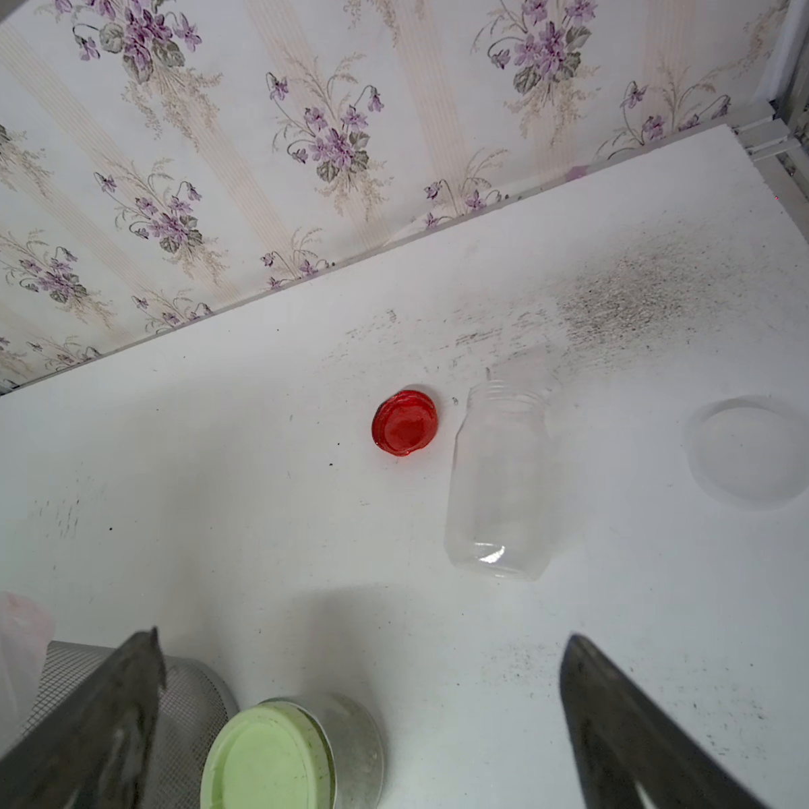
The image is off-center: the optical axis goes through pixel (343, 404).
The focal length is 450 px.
vector from the fingertips to the jar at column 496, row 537, camera axes (x right, y down, z forward), in centimeters?
Answer: 11.0, 4.9, 26.1
